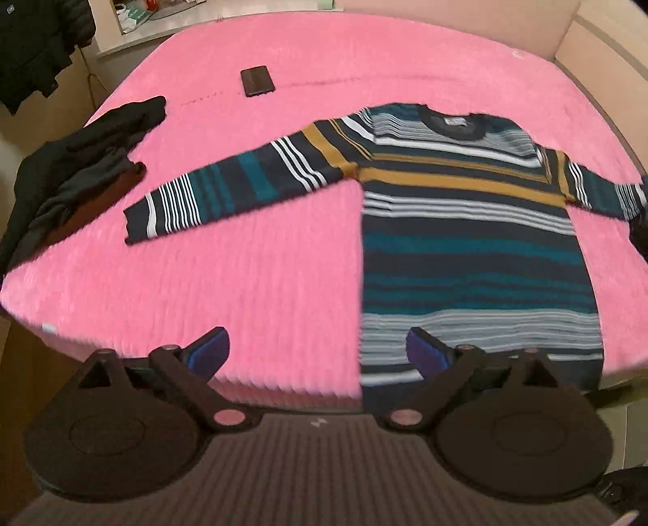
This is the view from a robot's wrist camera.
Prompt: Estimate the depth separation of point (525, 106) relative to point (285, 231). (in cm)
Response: roughly 17.9cm

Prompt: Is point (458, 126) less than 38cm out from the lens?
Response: no

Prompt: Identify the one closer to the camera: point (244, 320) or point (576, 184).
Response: point (244, 320)

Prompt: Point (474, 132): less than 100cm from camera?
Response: yes

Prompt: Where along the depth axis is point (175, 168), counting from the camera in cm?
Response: roughly 52.2cm

